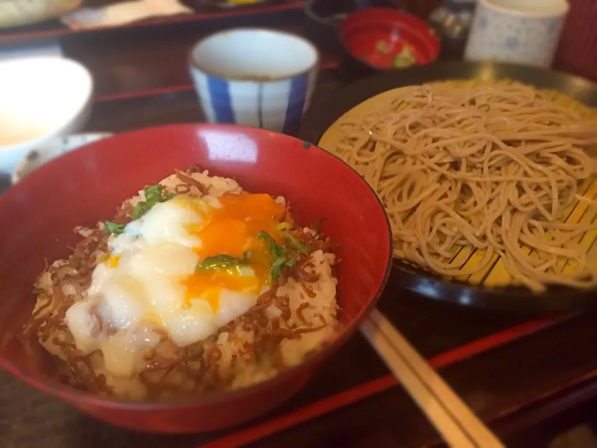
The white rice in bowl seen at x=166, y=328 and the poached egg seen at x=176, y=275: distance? Approximately 17 millimetres.
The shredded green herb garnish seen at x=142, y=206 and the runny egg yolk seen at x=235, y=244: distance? Approximately 39 millimetres.
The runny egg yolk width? Approximately 31 millimetres.
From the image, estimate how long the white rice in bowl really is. Approximately 100 millimetres.
